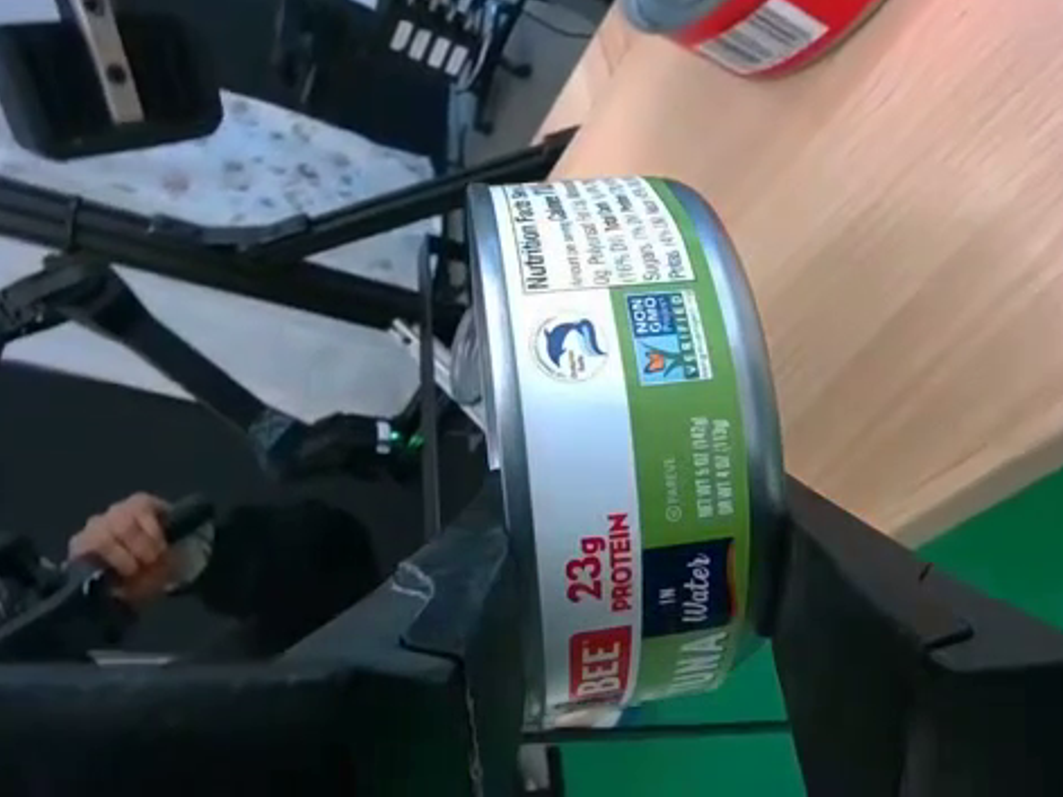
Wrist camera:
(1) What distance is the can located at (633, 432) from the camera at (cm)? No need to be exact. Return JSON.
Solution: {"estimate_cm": 9}
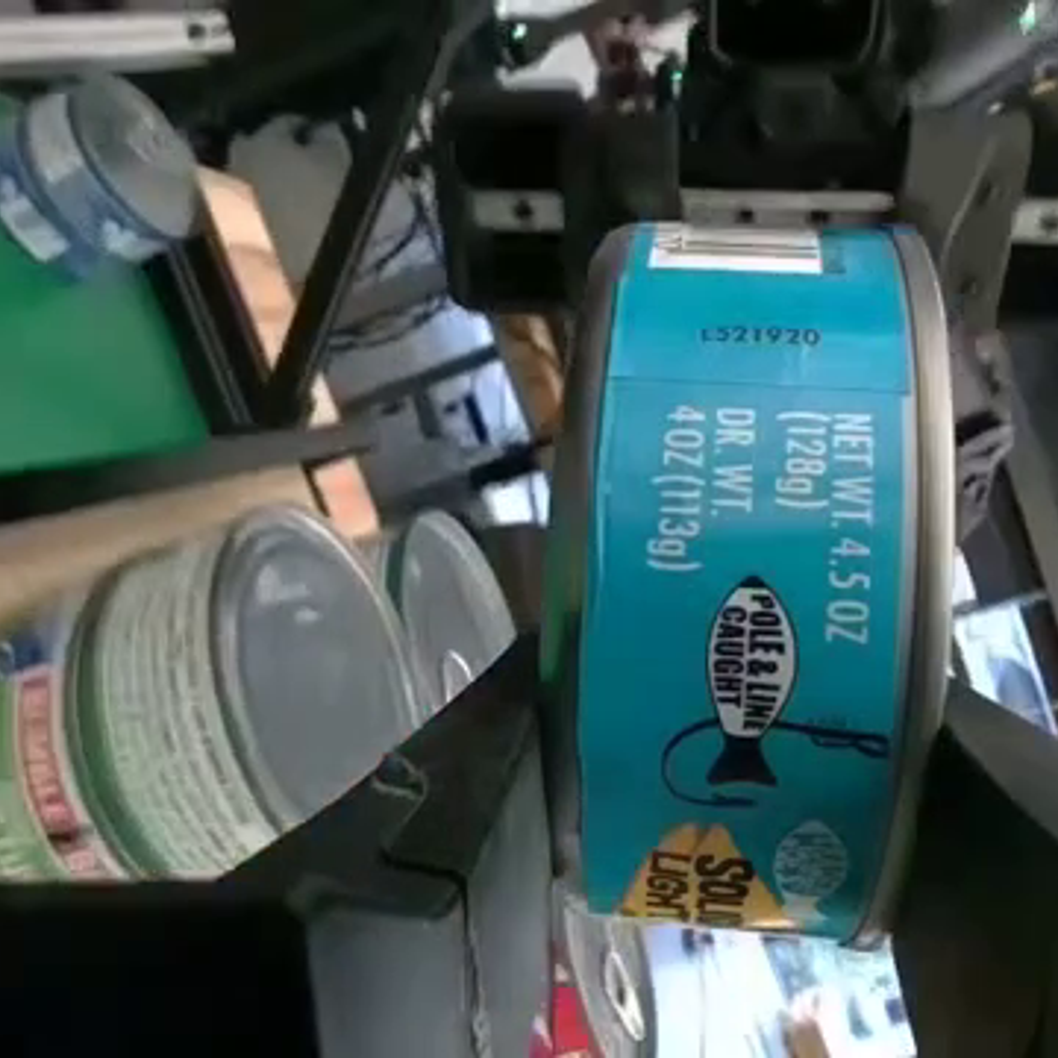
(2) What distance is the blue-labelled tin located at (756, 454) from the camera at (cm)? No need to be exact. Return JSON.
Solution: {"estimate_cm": 8}
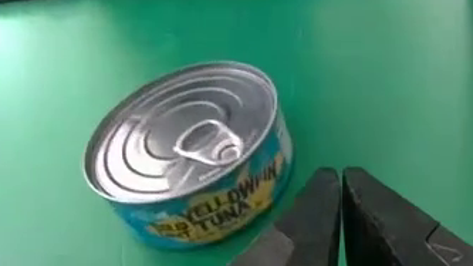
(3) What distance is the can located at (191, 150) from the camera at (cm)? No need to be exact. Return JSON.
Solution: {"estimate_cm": 18}
